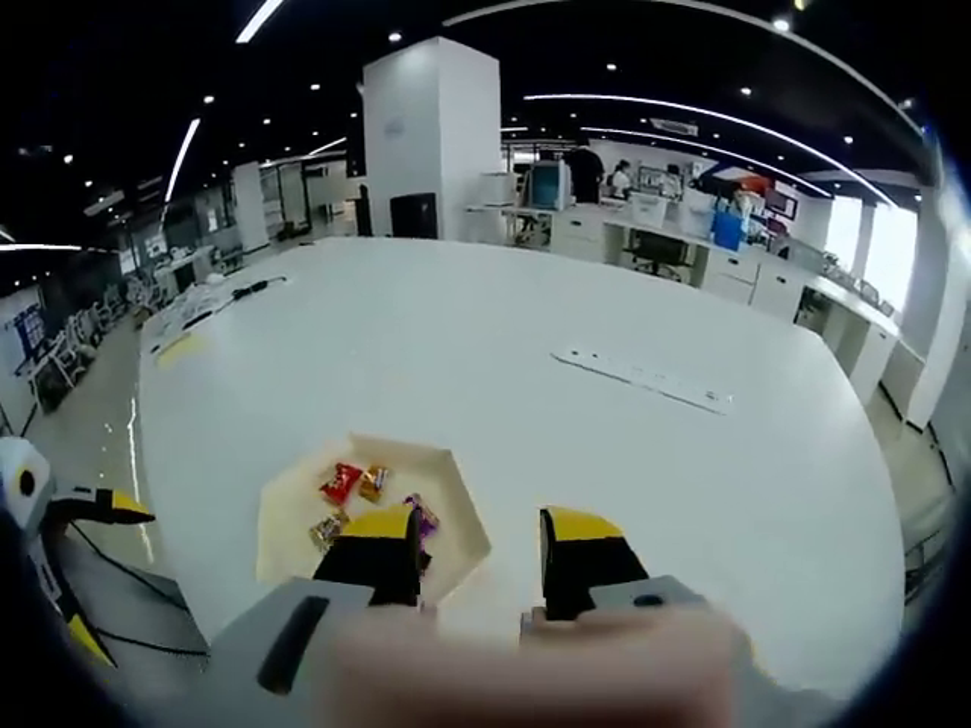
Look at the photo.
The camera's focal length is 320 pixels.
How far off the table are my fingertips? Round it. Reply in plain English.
The tips are 6 inches up.
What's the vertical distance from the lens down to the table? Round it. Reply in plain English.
It's 10 inches up.
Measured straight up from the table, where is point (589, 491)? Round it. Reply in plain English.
It's 0 inches up.
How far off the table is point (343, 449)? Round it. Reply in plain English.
Its height is 1 inch.
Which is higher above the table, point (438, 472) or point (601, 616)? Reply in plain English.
Point (601, 616) is higher.
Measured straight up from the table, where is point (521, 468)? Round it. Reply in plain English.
Its height is 0 inches.
